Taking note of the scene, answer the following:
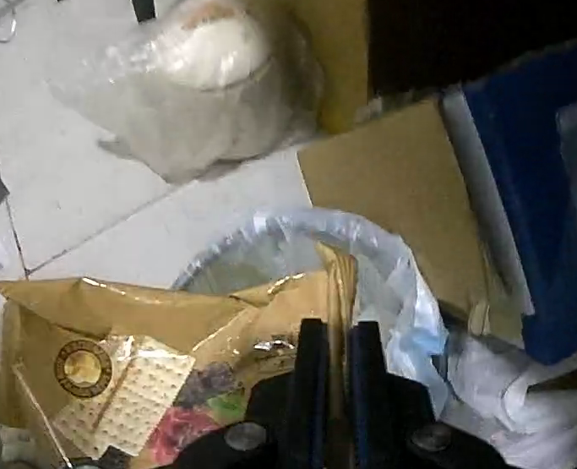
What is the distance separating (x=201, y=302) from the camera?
14.7 centimetres

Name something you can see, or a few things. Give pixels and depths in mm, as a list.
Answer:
- gold snack bag (158, 359): 142 mm
- lined bin (378, 258): 404 mm

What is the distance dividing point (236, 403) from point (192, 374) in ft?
0.05

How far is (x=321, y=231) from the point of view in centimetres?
41.2

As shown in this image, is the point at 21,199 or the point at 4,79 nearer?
the point at 21,199

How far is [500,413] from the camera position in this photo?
366mm

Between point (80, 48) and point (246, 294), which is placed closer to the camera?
point (246, 294)

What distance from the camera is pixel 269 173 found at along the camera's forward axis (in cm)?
74.3

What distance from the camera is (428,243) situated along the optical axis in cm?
34.9

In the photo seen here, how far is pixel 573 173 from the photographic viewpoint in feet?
0.86

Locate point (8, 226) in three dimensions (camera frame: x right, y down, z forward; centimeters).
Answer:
(-45.5, -0.5, 75.5)

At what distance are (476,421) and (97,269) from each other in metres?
0.55

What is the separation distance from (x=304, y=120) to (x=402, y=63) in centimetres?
20.3

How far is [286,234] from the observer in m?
0.42

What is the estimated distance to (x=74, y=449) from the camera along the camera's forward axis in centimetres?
12.3

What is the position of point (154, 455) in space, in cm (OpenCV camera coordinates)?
(-3.6, 5.8, 12.4)

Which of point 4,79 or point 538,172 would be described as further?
point 4,79

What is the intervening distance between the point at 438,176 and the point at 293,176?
456 millimetres
